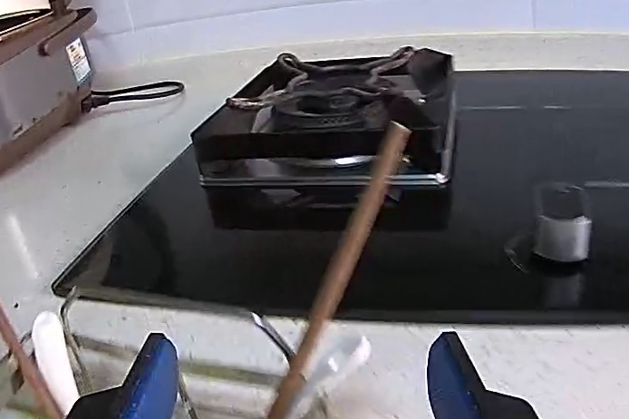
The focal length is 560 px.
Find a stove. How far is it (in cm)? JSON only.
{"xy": [309, 124], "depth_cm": 45.3}
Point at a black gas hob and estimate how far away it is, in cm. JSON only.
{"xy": [445, 255], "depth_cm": 34.7}
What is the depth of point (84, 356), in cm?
26.2
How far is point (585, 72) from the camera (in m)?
0.612
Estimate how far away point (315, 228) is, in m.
0.402
